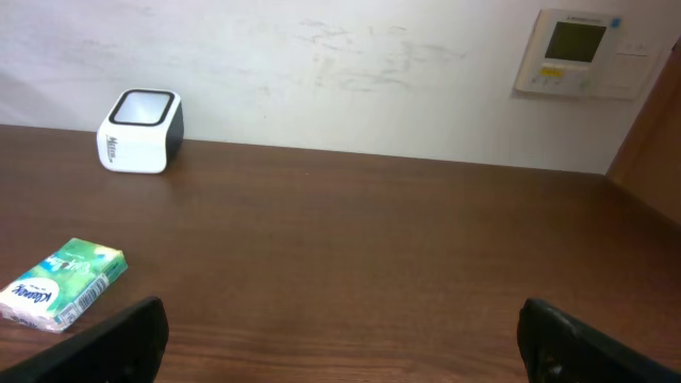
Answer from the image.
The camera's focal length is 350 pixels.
Query: what is distance between pixel (97,212) and pixel (304,102)
Options: 113.5 centimetres | 51.9 centimetres | 76.8 centimetres | 35.1 centimetres
Result: 35.1 centimetres
Query: Estimate how far from the lens pixel (190,116) is.
Options: 177.5 centimetres | 60.6 centimetres | 103.7 centimetres | 35.4 centimetres
Result: 60.6 centimetres
Query: What's the distance from my viewpoint to pixel (33,279)?
Options: 17.7 centimetres | 27.0 centimetres
Result: 27.0 centimetres
